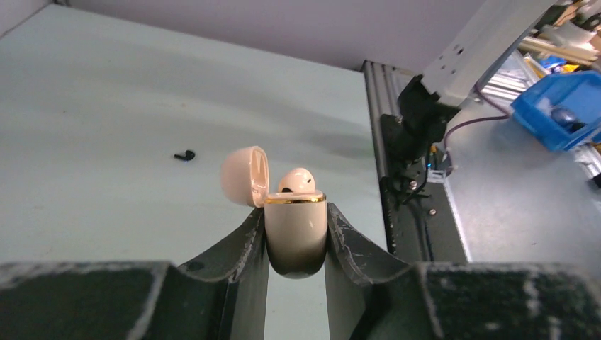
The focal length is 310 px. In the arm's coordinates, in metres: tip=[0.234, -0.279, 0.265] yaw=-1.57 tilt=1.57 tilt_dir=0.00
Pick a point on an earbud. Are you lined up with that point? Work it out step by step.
Earbud: pixel (297, 182)
Going straight down, the gripper lands at: (299, 209)
Offset right in the image: about -0.007 m
Offset up in the image: about -0.008 m, after correcting for the viewing angle (in raw pixels, the point is above the landing spot)
Image right, in the arm's axes = (cos(yaw), sin(yaw)) = (cos(-1.57), sin(-1.57)) = (0.001, -1.000)
Image up, in the arm's axes = (-sin(yaw), cos(yaw)) = (1.000, 0.001)
Move = offset right * image right + offset up * image up = -0.007 * (0.001, -1.000) + (-0.008) * (1.000, 0.001) = (-0.008, 0.007) m
Goal = tip + move = (0.234, -0.279) + (-0.008, 0.007) = (0.226, -0.272) m
Distance to move = sqrt((-0.008)^2 + 0.007^2) = 0.011 m
Lined up (within 0.02 m)? 0.011 < 0.02, so yes
